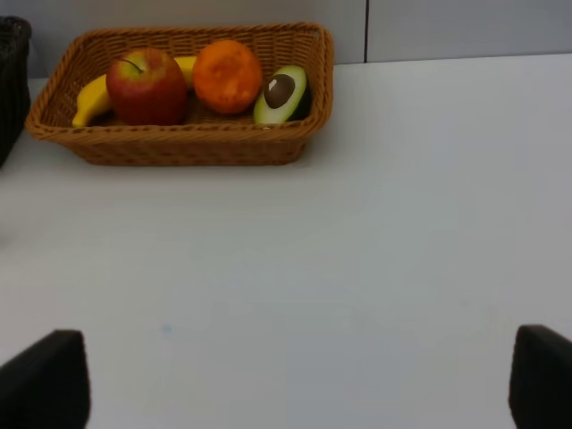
Need to know how long the tan basket at [178, 147] is before moving on. Roughly 294 millimeters.
Could you estimate how far the tan basket at [178, 147] is from the camera? Around 519 millimeters.
What is the distance between the camera and the banana at [89, 98]? The camera is 557 millimeters from the banana at [89, 98].
